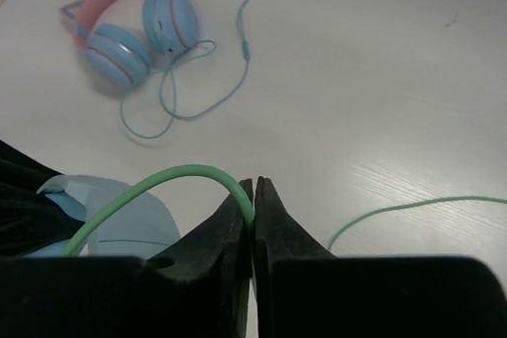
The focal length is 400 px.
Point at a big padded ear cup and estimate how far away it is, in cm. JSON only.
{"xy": [120, 58], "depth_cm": 48.0}
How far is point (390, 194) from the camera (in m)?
0.45
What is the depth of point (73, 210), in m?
0.22
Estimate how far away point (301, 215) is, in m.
0.45
